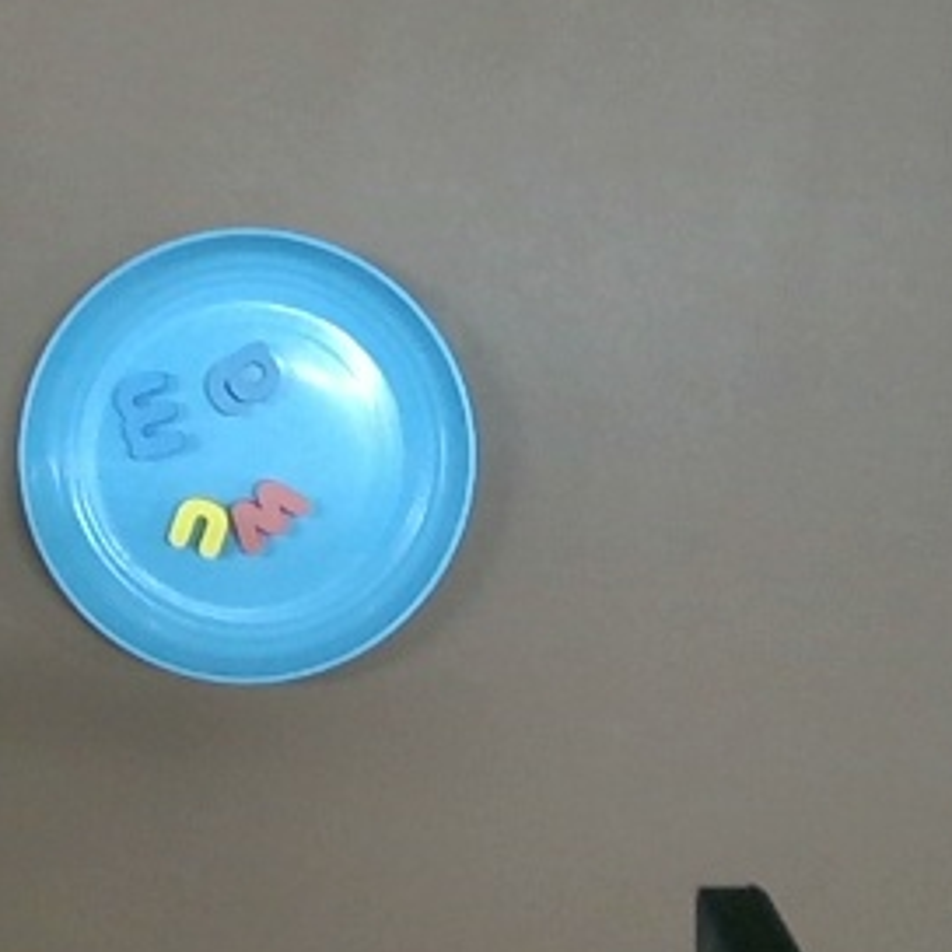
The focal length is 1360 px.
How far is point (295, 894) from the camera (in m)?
0.618
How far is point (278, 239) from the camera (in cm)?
58.2
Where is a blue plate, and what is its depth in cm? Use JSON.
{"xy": [246, 446], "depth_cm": 60.4}
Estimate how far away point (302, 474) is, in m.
0.605
